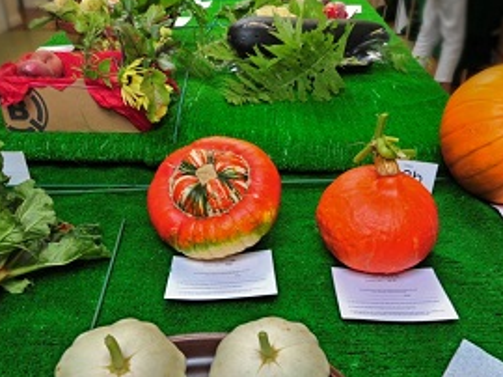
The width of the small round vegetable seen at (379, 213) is 0.146 m.
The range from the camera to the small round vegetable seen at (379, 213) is 0.773 m.
